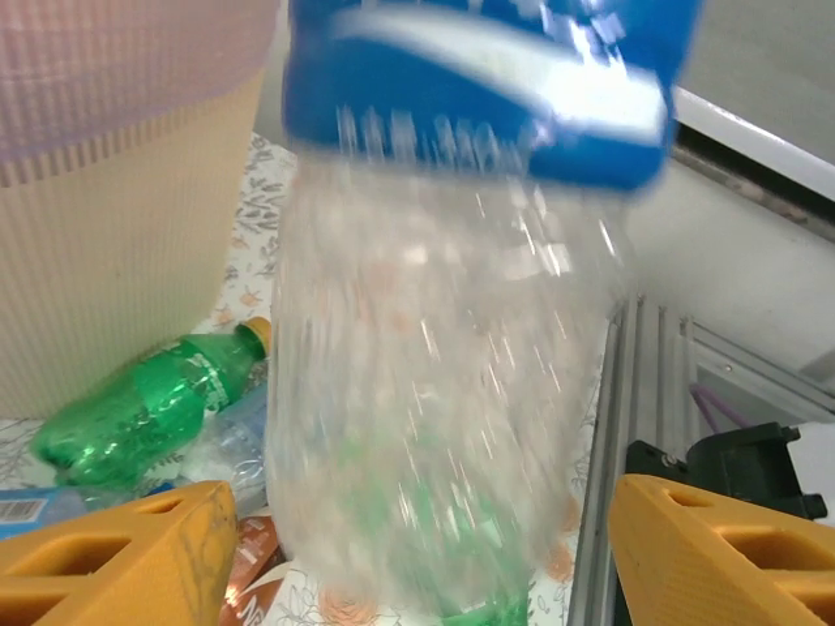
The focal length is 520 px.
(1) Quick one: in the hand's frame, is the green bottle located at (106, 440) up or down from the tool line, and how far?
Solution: Down by 118 millimeters
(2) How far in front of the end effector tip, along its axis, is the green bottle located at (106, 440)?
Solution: 159 millimeters
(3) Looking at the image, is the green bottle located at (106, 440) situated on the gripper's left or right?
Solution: Left
